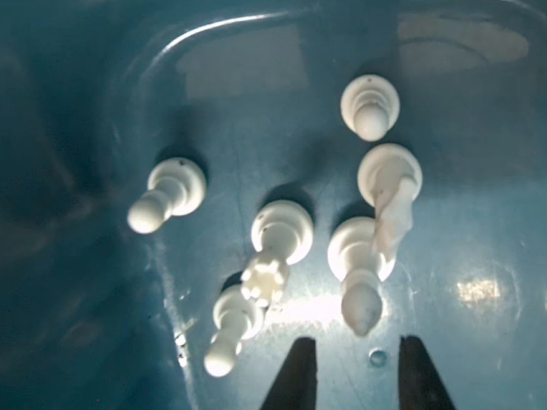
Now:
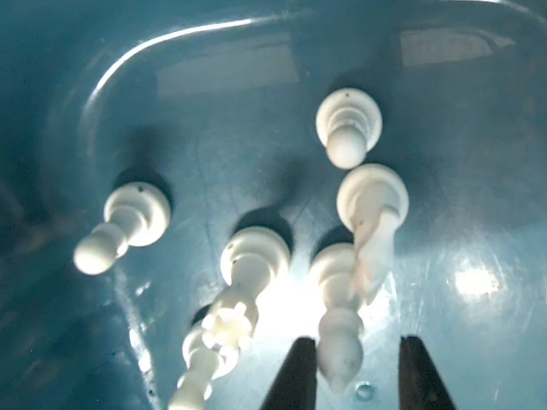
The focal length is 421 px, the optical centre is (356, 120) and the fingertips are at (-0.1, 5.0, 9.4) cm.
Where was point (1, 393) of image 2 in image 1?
[47, 352]
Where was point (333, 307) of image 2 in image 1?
[354, 269]
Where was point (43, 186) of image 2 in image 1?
[94, 159]
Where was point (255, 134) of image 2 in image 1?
[284, 115]
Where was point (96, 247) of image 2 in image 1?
[147, 209]
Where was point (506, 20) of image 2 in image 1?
[511, 15]
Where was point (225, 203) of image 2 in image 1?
[255, 179]
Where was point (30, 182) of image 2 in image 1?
[82, 155]
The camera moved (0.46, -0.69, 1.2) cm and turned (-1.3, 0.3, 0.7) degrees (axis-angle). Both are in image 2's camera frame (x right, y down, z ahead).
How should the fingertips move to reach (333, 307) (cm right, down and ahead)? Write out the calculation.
Match in image 1: (354, 269)
Lens distortion: small
Without the rotation = (354, 269) rotated by (1.3, -0.3, -0.7) degrees = (354, 258)
Parallax in y = 258 - 307 = -49 px
Pixels from centre = 258 - 120 = 138 px
Depth = (focal length * move down - pixels from centre * move ahead) / parallax = (421 * (-0.69) - 138 * 1.2) / (-49) = (-290.49 - 165.6) / (-49) = -456.09 / (-49) = 9.3 cm
Right of the camera ~ -0.5 cm
Down from the camera ~ 3.9 cm
Offset = (right, down, depth) - fingertips = (-0.5, 3.9, 9.3) - (-0.1, 5.0, 9.4) = (-0.4, -1.1, -0.1) cm
Is that point where the fingertips would close? maybe
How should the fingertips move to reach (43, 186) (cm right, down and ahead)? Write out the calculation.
Match in image 1: (94, 159)
Lens distortion: small
Without the rotation = (94, 159) rotated by (1.3, -0.3, -0.7) degrees = (92, 153)
Parallax in x = 92 - 43 = 49 px
Pixels from centre = 92 - 356 = -264 px
Depth = (focal length * move right - pixels from centre * move ahead) / parallax = (421 * 0.46 - (-264) * 1.2) / 49 = (193.66 - (-316.8)) / 49 = 510.46 / 49 = 10.4 cm
Right of the camera = (x - centre x) * depth / focal length = (43 - 356) * 10.4 / 421 = -7.7 cm
Down from the camera = (y - centre y) * depth / focal length = (186 - 120) * 10.4 / 421 = 1.6 cm
Offset = (right, down, depth) - fingertips = (-7.7, 1.6, 10.4) - (-0.1, 5.0, 9.4) = (-7.6, -3.4, 1.0) cm
Is that point where the fingertips would close? no
